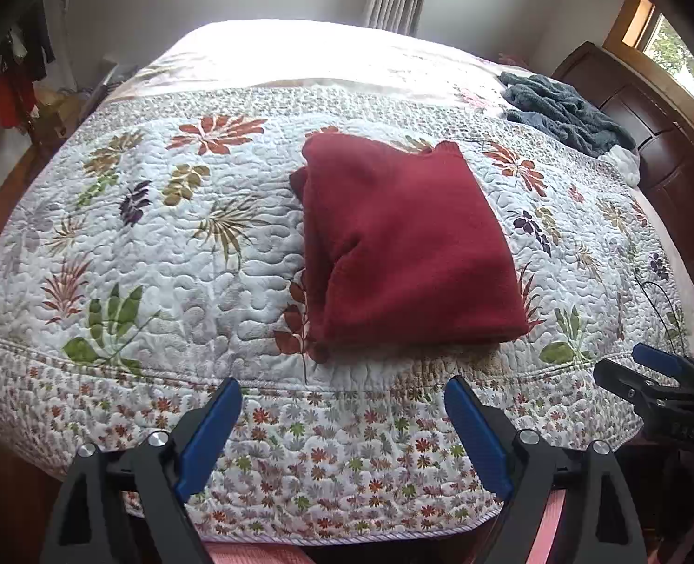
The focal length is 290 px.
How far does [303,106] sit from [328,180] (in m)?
0.313

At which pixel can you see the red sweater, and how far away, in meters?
(403, 249), 0.238 meters

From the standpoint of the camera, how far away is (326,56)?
66.9 cm

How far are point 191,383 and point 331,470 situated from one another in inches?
5.05

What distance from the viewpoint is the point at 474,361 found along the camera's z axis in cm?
24.8

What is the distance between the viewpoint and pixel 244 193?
291 millimetres

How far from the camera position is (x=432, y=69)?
729 millimetres

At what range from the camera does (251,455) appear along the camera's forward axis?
179 millimetres

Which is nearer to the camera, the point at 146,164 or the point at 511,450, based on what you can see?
the point at 511,450

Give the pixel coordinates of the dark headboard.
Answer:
[659,138]

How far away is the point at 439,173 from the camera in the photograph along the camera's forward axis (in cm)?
31.4

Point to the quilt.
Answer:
[166, 273]

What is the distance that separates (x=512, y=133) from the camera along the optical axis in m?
0.523

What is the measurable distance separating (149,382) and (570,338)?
447mm

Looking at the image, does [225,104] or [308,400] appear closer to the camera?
[308,400]

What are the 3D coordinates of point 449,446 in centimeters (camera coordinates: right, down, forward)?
(8.7, 13.6, 20.1)

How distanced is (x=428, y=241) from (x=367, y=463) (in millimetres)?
193

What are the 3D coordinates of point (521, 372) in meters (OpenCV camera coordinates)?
(0.184, 0.091, 0.249)

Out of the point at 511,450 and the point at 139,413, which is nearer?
the point at 511,450

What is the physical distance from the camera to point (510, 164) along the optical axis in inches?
16.87
